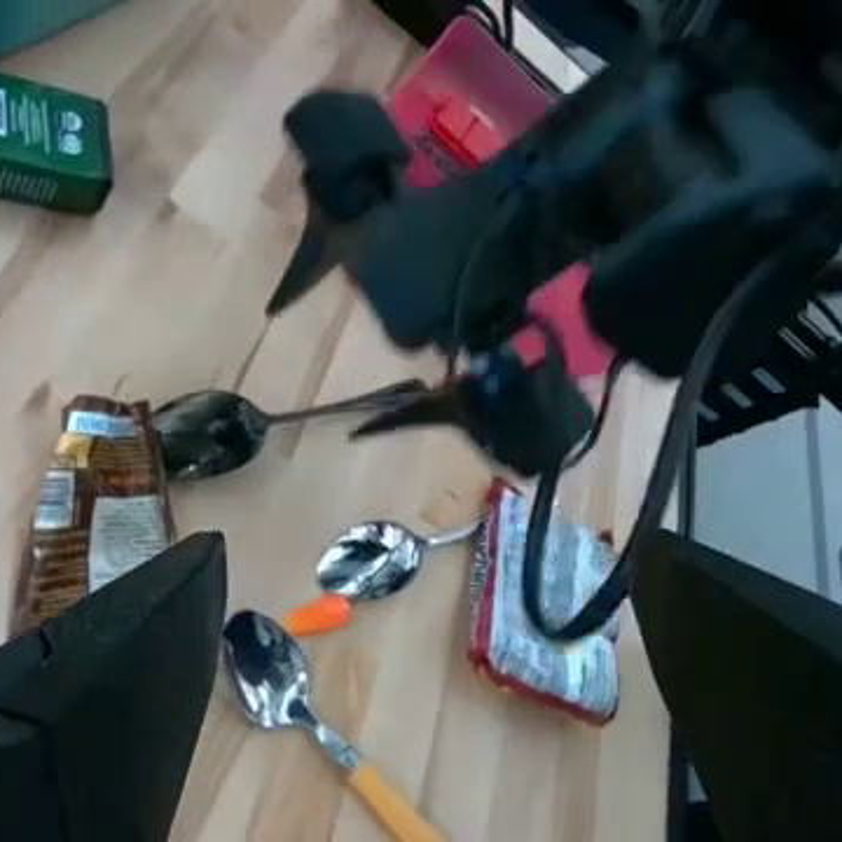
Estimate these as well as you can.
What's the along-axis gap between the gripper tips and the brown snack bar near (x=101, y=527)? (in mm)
201 millimetres or so.
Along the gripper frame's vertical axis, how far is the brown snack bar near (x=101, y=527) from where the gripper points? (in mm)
You'd move 99 millimetres down.
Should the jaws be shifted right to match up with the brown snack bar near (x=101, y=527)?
no
